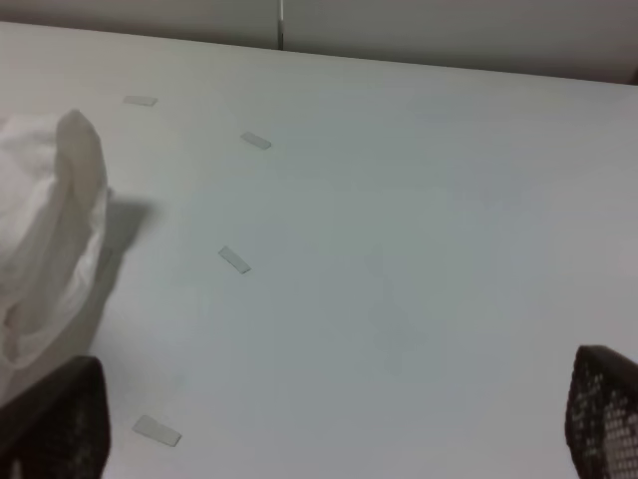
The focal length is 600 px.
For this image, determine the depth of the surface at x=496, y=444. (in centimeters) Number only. 33
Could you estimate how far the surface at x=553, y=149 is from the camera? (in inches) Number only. 21
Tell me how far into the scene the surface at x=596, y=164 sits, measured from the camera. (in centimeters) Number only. 53
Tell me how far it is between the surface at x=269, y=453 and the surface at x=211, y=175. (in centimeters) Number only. 24
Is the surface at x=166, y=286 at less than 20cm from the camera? no
